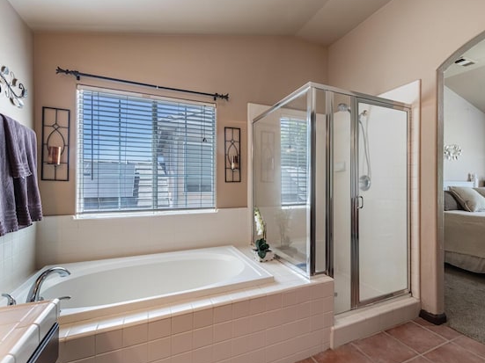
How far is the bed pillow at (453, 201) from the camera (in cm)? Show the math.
Endpoints: (447, 190), (447, 211)
Real span ≈ 30.1 cm
Apparent span = 211 − 190 = 21 px
Focal length ≈ 260 px
Distance = focal length × real span ÷ apparent span = 260 × 30.1 ÷ 21 = 372.7 cm
